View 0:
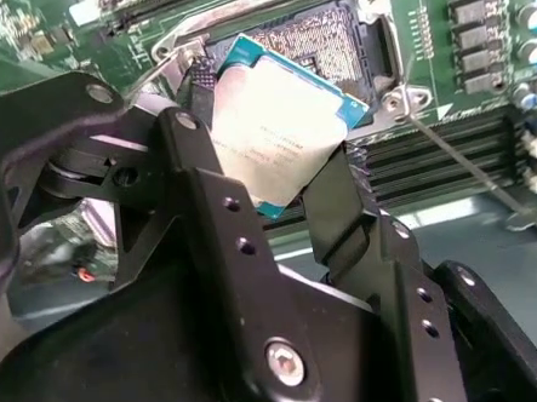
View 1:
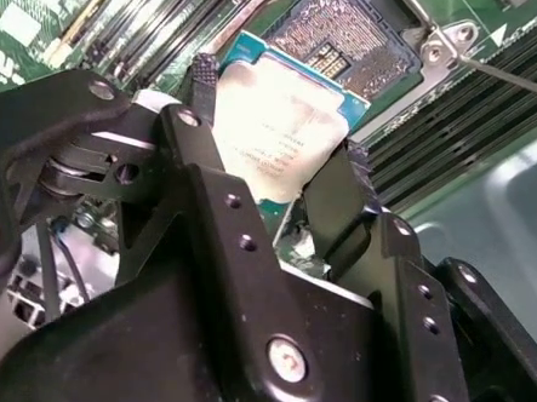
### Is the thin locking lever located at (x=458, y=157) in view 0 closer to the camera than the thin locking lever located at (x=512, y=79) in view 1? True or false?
False

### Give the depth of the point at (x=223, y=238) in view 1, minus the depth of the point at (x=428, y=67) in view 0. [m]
-0.120 m

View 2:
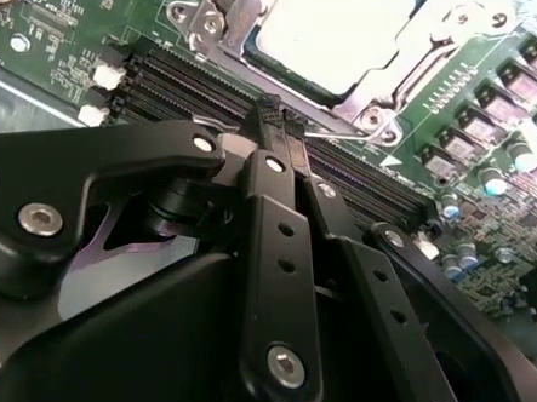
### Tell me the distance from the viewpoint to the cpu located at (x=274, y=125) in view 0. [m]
About 0.144 m

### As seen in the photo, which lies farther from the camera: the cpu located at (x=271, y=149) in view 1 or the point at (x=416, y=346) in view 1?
The cpu located at (x=271, y=149) in view 1

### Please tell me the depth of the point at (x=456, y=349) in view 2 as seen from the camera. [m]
About 0.100 m

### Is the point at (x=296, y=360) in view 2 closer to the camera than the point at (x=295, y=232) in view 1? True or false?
True

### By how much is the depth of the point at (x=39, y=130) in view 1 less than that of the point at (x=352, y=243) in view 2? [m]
0.022 m

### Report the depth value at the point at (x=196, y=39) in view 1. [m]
About 0.176 m

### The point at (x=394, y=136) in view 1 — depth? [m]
About 0.207 m

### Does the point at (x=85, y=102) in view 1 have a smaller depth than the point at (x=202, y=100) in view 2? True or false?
True

